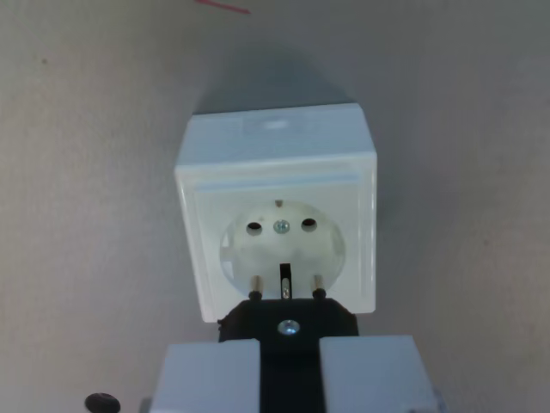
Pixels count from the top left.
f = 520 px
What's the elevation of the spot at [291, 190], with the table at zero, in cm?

5.1

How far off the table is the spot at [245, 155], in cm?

4.2

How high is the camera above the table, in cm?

18.9

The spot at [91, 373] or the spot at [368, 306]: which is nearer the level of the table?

spot at [91, 373]

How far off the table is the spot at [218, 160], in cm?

4.4

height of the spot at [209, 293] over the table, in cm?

4.9

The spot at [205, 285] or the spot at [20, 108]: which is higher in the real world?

spot at [205, 285]

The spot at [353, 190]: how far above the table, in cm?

5.0

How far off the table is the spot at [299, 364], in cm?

11.3

